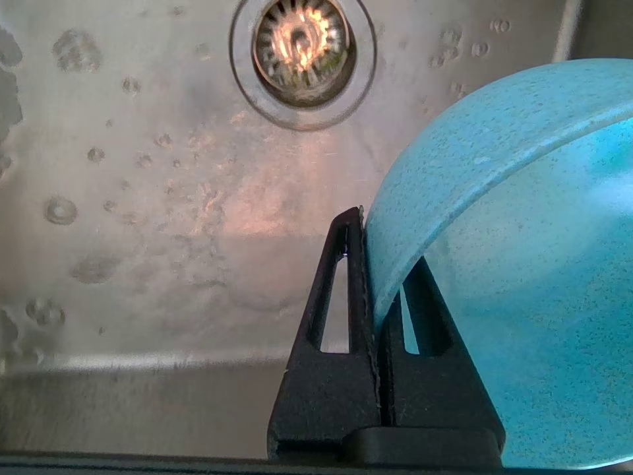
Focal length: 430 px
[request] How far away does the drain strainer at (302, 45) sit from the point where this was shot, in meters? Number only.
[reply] 0.359
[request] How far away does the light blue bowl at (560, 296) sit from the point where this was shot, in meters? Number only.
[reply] 0.152
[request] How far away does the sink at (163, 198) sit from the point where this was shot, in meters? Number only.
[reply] 0.366
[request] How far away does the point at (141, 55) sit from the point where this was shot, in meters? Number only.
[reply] 0.332
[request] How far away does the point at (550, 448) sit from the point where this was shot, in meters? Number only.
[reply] 0.130
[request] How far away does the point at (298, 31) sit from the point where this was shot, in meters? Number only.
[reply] 0.354
